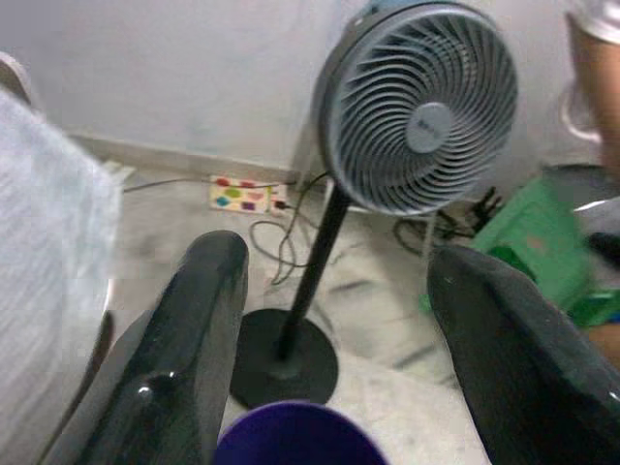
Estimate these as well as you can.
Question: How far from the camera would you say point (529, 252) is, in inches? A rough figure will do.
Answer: 39 inches

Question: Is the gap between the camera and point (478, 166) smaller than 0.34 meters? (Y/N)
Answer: N

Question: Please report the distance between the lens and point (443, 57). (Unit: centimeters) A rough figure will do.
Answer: 48 centimeters

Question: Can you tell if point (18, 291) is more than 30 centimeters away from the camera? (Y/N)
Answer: N

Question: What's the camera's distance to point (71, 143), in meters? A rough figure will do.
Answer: 0.24 meters

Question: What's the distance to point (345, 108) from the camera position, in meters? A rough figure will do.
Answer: 0.48 meters

